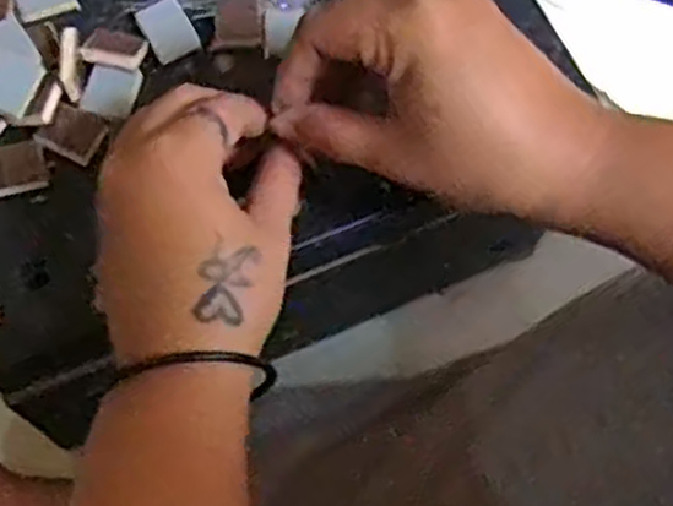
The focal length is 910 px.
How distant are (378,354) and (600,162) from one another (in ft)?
0.71

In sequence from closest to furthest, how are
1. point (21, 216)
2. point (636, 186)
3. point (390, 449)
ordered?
point (636, 186), point (21, 216), point (390, 449)

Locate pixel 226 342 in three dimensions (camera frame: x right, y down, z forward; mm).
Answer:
(-36, 29, 294)

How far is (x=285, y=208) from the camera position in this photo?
335 mm

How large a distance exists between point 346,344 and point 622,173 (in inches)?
8.67

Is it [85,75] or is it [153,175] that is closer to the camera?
[153,175]

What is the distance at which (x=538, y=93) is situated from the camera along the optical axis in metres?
0.30

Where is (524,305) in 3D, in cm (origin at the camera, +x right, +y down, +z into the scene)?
(10.4, 3.0, 51.5)

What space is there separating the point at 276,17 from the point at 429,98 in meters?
0.13

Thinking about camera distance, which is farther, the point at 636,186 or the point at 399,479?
the point at 399,479

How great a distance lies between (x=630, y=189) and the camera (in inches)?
11.51

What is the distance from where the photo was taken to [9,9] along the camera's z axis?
39.4 cm

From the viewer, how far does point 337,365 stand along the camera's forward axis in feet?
1.57

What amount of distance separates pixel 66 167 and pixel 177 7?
3.40 inches

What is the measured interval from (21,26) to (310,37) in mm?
150

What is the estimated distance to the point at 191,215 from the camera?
0.29 metres

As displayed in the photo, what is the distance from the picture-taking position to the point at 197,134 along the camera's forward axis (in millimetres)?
306

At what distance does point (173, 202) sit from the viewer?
0.30 m

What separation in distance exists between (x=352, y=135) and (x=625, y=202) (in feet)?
0.30

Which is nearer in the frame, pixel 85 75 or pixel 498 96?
pixel 498 96

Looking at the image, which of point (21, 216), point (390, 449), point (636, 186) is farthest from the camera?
point (390, 449)

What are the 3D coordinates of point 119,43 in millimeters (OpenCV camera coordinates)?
(-92, -89, 389)

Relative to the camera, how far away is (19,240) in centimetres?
36.4
